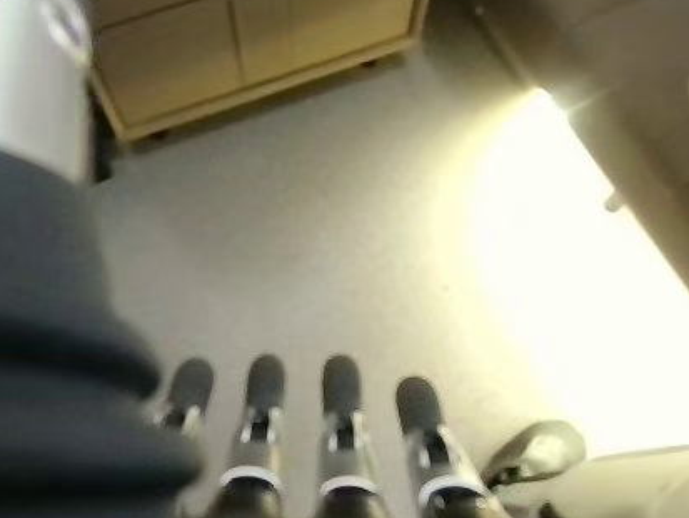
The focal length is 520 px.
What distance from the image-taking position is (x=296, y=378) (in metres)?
0.608

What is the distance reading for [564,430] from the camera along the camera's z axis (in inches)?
22.49

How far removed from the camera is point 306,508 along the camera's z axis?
56.3cm

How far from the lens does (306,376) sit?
60.8 cm

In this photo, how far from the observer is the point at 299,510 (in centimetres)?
56.2

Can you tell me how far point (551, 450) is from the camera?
0.558 m
